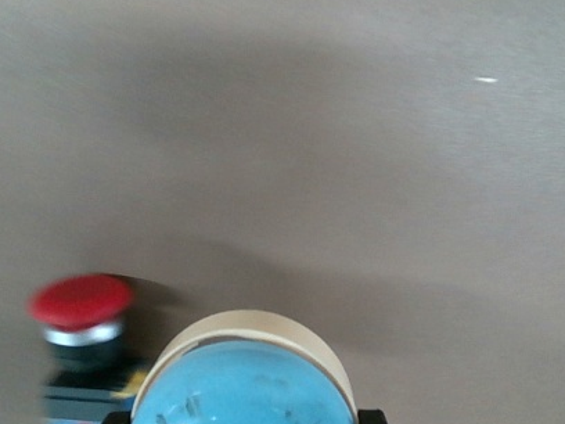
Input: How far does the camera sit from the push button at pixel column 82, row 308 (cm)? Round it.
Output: 21 cm
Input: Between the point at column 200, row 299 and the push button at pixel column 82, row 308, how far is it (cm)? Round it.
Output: 5 cm
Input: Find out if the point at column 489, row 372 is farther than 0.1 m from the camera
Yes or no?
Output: yes
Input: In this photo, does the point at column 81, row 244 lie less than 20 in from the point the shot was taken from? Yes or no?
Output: yes
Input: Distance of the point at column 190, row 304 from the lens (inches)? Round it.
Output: 9 in
